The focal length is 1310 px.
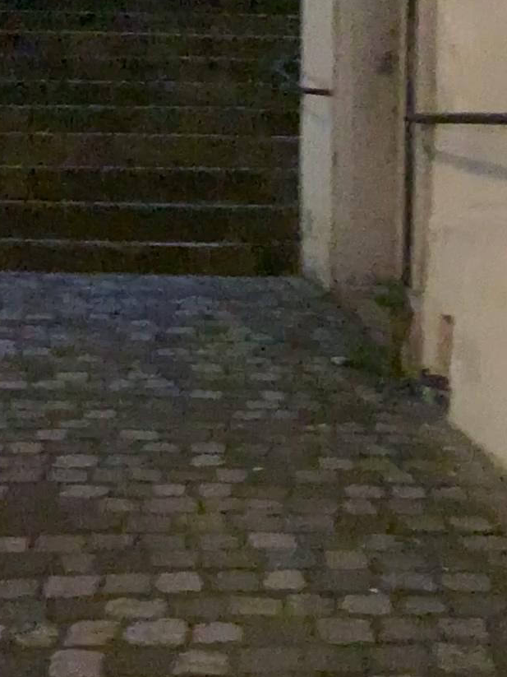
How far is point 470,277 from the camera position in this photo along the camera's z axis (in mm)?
3344

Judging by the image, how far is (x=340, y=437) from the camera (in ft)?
10.6

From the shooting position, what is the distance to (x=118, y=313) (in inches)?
188

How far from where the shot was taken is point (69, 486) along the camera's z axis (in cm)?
281

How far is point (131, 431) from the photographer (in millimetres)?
3253

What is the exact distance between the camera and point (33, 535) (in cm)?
250

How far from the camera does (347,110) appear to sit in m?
5.02

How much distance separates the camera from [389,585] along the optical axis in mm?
2285

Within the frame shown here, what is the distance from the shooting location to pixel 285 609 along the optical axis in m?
2.17
